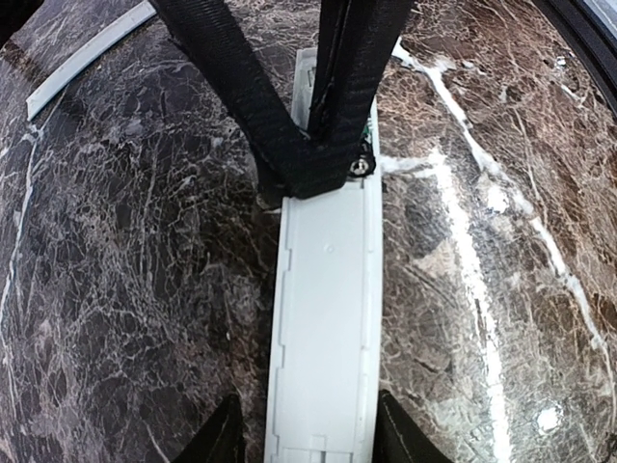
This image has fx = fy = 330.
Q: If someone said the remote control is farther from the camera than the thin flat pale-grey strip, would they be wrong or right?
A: Wrong
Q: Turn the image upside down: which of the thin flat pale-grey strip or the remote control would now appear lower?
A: The thin flat pale-grey strip
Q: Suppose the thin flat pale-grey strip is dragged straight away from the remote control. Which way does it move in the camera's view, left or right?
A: Left
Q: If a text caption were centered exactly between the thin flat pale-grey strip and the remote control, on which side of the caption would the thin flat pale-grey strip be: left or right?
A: Left
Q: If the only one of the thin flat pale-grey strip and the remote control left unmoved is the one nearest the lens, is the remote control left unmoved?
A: Yes
